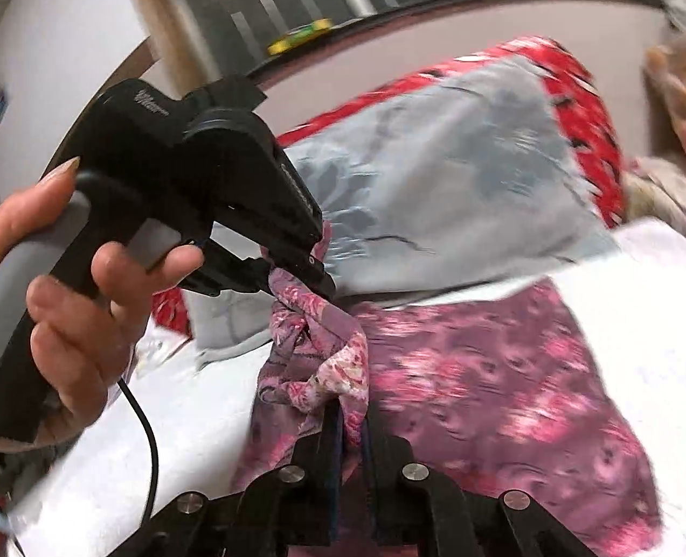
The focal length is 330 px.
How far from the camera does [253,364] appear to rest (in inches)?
16.49

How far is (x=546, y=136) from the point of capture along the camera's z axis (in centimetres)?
31.1

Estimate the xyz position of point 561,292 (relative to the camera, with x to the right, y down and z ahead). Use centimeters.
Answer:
(22.4, 0.8, 28.7)

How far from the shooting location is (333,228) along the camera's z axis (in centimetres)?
39.5

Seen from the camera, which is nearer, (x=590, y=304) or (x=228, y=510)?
(x=228, y=510)

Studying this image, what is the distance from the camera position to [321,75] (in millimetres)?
643

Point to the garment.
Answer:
(492, 384)

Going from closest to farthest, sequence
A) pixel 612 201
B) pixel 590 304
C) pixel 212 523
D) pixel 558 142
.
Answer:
pixel 212 523 → pixel 590 304 → pixel 558 142 → pixel 612 201

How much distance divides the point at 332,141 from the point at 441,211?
0.167m

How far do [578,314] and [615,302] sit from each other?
4.5 cm

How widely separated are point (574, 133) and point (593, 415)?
1.329 ft

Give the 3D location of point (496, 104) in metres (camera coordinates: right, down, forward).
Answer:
(0.178, -0.213, 0.325)

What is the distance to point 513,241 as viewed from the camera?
0.336 metres

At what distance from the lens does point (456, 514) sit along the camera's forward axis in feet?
0.171

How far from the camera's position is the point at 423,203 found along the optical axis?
35.8 cm

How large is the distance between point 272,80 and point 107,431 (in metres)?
0.787

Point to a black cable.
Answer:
(147, 427)

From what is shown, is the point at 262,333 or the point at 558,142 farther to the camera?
the point at 262,333

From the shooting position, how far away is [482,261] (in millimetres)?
350
